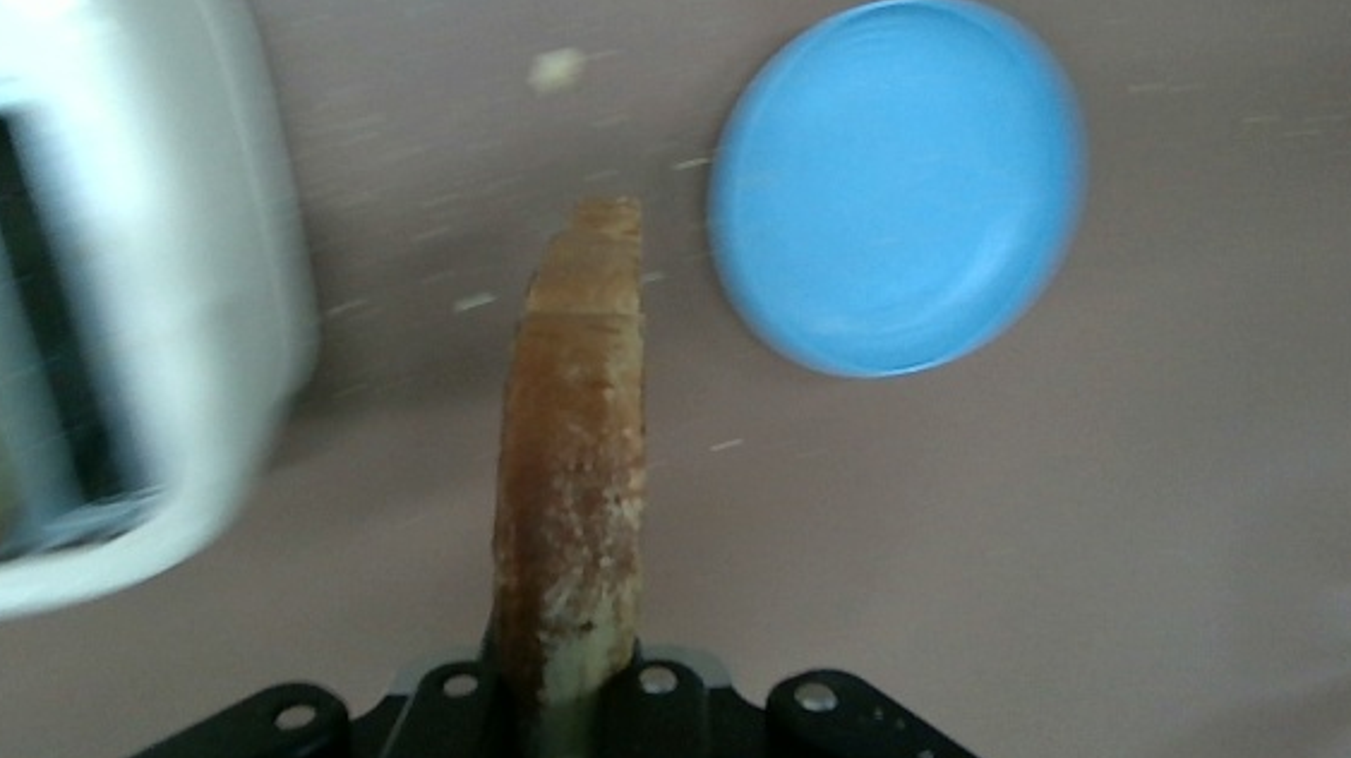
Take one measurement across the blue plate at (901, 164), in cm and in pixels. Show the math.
Physical size ~ 19.8 cm
Opposite edges: (897, 1), (897, 373)
Apparent size = 373 - 1 = 372 px
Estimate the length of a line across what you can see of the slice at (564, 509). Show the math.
Physical size ~ 1.7 cm
Opposite edges: (498, 507), (639, 512)
Apparent size = sqrt((639 - 498)**2 + (512 - 507)**2) = 141 px
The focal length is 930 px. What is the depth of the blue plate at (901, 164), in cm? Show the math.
Distance from the camera = focal length * physical size / apparent size = 930 * 19.8 / 372 = 49.5 cm
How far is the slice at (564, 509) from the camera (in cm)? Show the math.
Distance from the camera = focal length * physical size / apparent size = 930 * 1.7 / 141 = 11.2 cm
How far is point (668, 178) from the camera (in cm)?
47.6
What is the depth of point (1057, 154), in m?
0.50
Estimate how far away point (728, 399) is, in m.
0.52
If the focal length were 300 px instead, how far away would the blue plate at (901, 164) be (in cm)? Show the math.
Distance from the camera = focal length * physical size / apparent size = 300 * 19.8 / 372 = 16.0 cm
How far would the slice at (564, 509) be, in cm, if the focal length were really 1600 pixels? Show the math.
Distance from the camera = focal length * physical size / apparent size = 1600 * 1.7 / 141 = 19.3 cm
